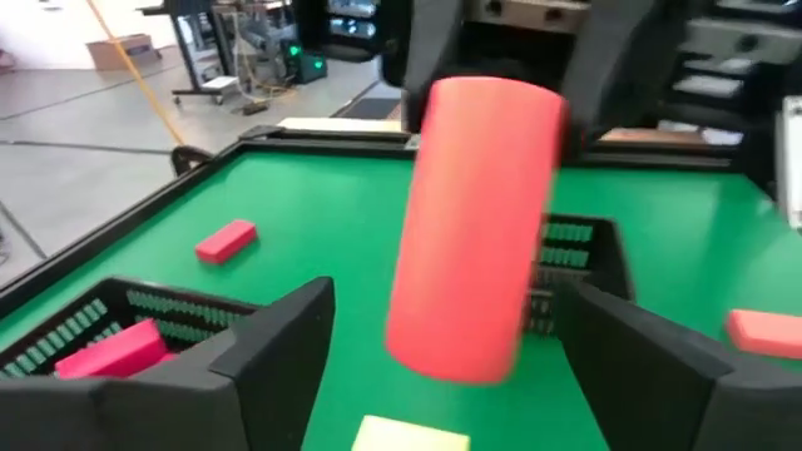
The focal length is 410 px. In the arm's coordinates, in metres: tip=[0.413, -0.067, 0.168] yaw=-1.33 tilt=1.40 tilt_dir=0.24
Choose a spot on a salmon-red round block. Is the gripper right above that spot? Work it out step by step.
Salmon-red round block: pixel (476, 227)
Going straight down, the gripper lands: below the image
Error right in the image ~ 0.007 m
Error up in the image ~ -0.009 m (measured in the arm's xy plane; from this camera angle, the point appears above the landing spot)
Image right, in the arm's axes = (cos(yaw), sin(yaw)) = (cos(-1.33), sin(-1.33)) = (0.238, -0.971)
Image up, in the arm's axes = (-sin(yaw), cos(yaw)) = (0.971, 0.238)
Move = error right * image right + error up * image up = 0.007 * (0.238, -0.971) + (-0.009) * (0.971, 0.238) = (-0.007, -0.009) m
Target = tip + move = (0.413, -0.067) + (-0.007, -0.009) = (0.406, -0.076) m
Length of the move = sqrt((-0.007)**2 + (-0.009)**2) = 0.011 m
Lined up (within 0.02 m)? 0.011 < 0.02, so yes
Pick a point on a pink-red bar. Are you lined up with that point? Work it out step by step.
Pink-red bar: pixel (112, 351)
Going straight down, the gripper lands: below the image
Error right in the image ~ -0.225 m
Error up in the image ~ 0.122 m
Image right, in the arm's axes = (cos(yaw), sin(yaw)) = (cos(-1.33), sin(-1.33)) = (0.238, -0.971)
Image up, in the arm's axes = (-sin(yaw), cos(yaw)) = (0.971, 0.238)
Move = error right * image right + error up * image up = -0.225 * (0.238, -0.971) + 0.122 * (0.971, 0.238) = (0.065, 0.248) m
Target = tip + move = (0.413, -0.067) + (0.065, 0.248) = (0.478, 0.181) m
Length of the move = sqrt(0.065**2 + 0.248**2) = 0.256 m
Lined up (within 0.02 m)? 0.256 >= 0.02, so no
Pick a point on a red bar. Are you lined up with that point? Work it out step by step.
Red bar: pixel (226, 239)
Going straight down, the gripper lands: below the image
Error right in the image ~ -0.208 m
Error up in the image ~ 0.290 m
Image right, in the arm's axes = (cos(yaw), sin(yaw)) = (cos(-1.33), sin(-1.33)) = (0.238, -0.971)
Image up, in the arm's axes = (-sin(yaw), cos(yaw)) = (0.971, 0.238)
Move = error right * image right + error up * image up = -0.208 * (0.238, -0.971) + 0.290 * (0.971, 0.238) = (0.232, 0.271) m
Target = tip + move = (0.413, -0.067) + (0.232, 0.271) = (0.645, 0.204) m
Length of the move = sqrt(0.232**2 + 0.271**2) = 0.357 m
Lined up (within 0.02 m)? 0.357 >= 0.02, so no
